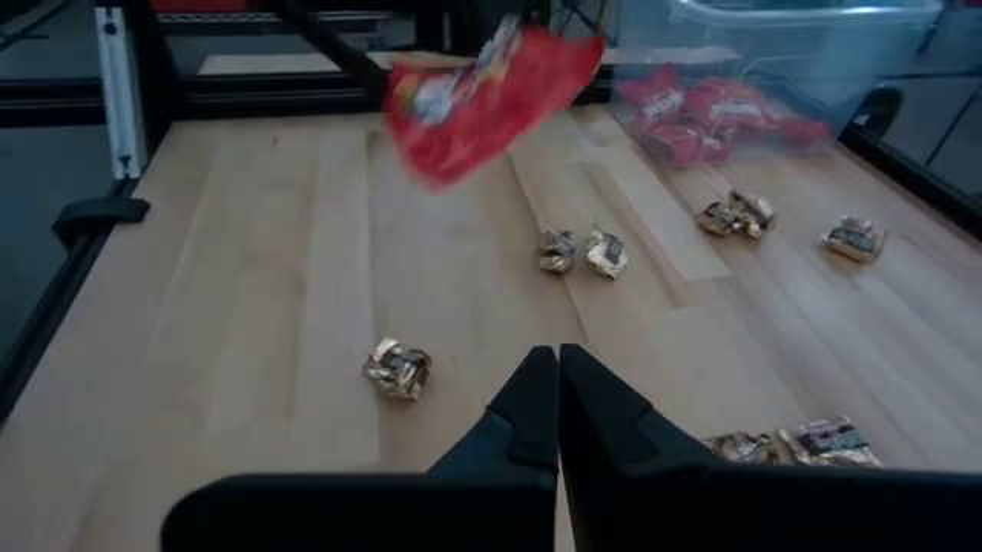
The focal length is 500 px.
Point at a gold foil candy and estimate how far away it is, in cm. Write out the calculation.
Pixel: (853, 238)
Opposite edges: (845, 255), (862, 220)
Size in the image = √((862 − 845)² + (255 − 220)²) = 39 px
True size ≈ 3.3 cm
Depth = focal length × true size / size in the image = 500 × 3.3 / 39 = 42.3 cm
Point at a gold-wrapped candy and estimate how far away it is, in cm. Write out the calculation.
Pixel: (396, 365)
Opposite edges: (369, 358), (425, 381)
Size in the image = √((425 − 369)² + (381 − 358)²) = 61 px
True size ≈ 3.7 cm
Depth = focal length × true size / size in the image = 500 × 3.7 / 61 = 30.3 cm
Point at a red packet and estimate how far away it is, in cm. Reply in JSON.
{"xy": [462, 109], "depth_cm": 15.6}
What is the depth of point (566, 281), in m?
0.371
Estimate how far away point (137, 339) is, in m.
0.310
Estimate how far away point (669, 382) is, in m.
0.309
